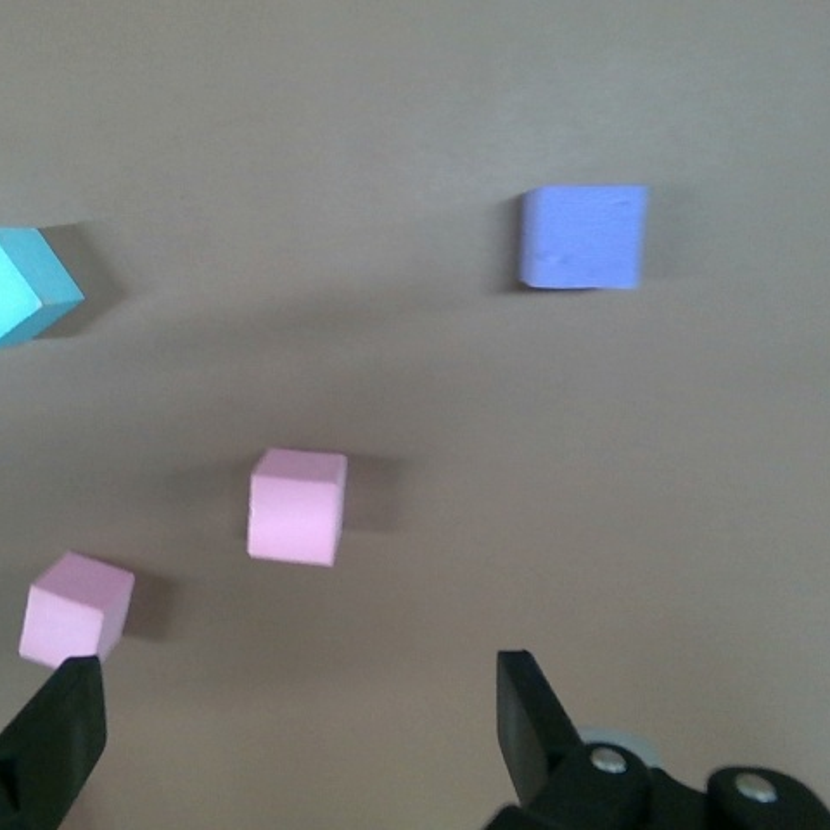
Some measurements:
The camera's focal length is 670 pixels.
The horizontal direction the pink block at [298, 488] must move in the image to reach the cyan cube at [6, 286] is left.
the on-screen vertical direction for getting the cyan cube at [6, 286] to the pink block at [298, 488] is down
